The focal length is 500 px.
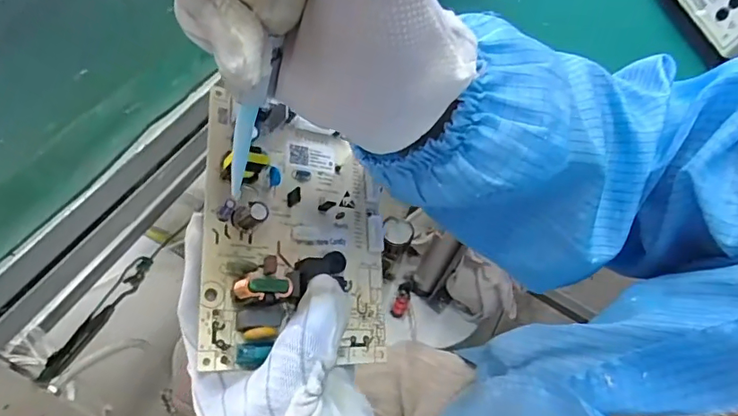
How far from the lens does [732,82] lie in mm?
247

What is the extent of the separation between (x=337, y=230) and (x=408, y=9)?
5.70 inches

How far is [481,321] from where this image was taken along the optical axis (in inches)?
26.32

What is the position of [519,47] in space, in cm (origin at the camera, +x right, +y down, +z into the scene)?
(6.3, -6.8, 21.3)

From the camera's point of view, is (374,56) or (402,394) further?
(402,394)

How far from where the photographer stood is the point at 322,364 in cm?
21.1

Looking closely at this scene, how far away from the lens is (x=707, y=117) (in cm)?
26.3

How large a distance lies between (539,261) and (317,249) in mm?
133

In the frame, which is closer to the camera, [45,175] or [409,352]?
[45,175]

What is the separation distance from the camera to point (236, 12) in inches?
5.90

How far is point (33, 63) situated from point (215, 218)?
0.863ft

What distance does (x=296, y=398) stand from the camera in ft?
0.66

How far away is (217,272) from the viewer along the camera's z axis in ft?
0.77

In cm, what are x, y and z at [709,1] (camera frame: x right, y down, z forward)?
(38.6, -23.4, 57.2)

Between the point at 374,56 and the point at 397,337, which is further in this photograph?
the point at 397,337

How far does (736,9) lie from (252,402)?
0.63 metres

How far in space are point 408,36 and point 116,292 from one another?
21.42 inches

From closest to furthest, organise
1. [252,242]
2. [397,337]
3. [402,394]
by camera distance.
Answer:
[252,242], [402,394], [397,337]

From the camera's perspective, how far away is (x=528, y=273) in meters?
0.31

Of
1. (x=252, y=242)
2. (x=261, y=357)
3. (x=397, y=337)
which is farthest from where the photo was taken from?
(x=397, y=337)

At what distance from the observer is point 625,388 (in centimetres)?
24.0

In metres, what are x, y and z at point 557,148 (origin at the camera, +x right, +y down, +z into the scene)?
(0.079, -0.025, 0.210)

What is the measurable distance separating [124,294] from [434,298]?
0.38 metres
